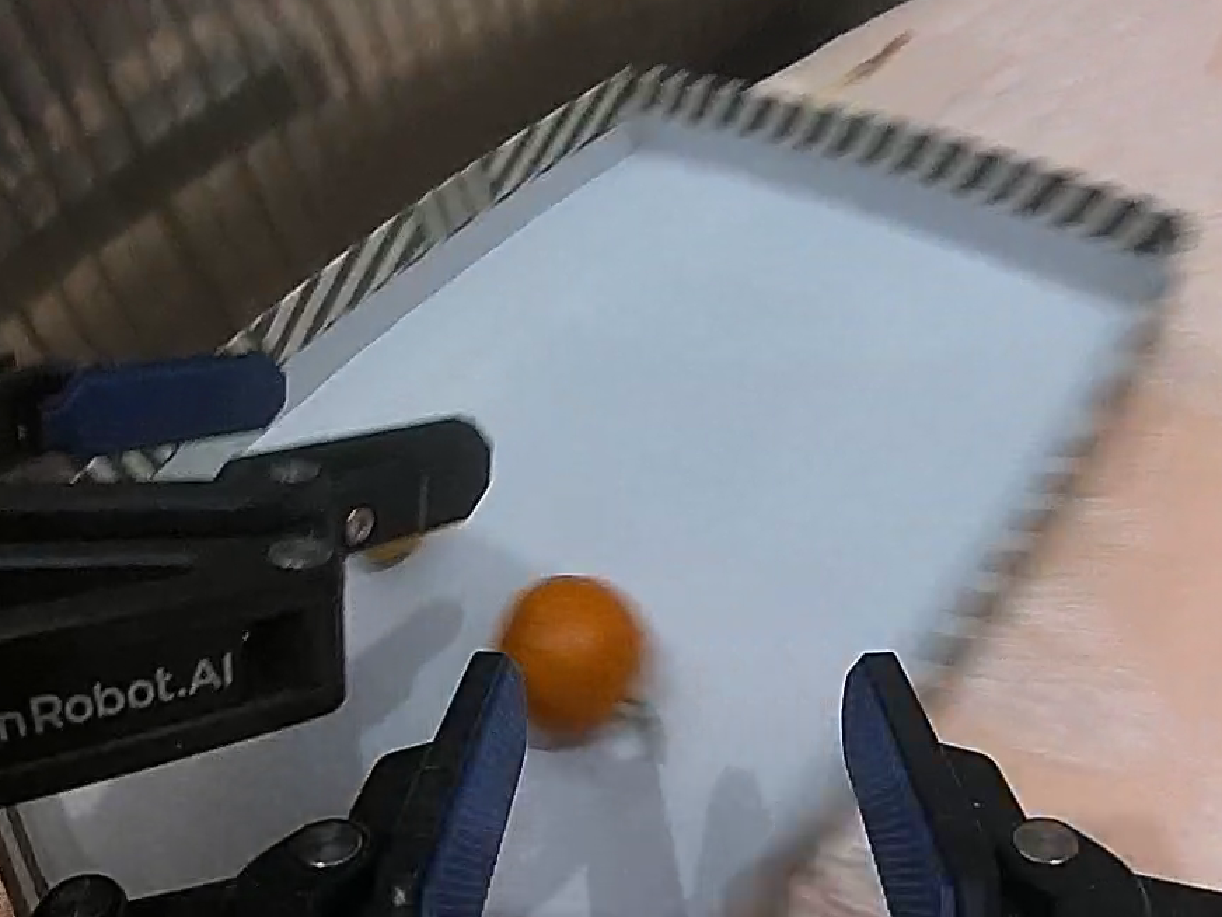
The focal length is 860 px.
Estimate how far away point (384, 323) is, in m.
0.291
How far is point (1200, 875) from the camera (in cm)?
13.2
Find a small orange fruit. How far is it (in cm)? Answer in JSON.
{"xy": [573, 637], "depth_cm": 16.5}
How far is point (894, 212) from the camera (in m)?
0.277
